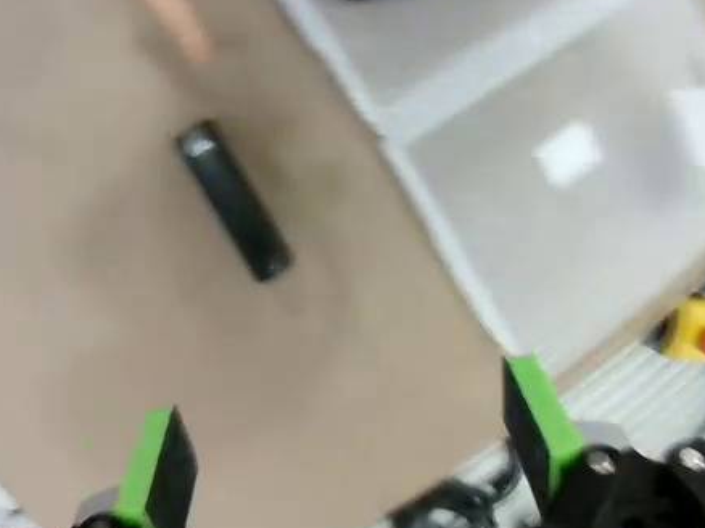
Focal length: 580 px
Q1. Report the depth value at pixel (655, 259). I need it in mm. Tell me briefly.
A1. I'd say 532 mm.

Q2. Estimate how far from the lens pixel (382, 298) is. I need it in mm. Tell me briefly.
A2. Its depth is about 470 mm.

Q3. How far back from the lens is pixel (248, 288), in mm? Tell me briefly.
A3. That's 434 mm.

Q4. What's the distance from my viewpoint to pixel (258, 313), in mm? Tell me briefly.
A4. 440 mm.

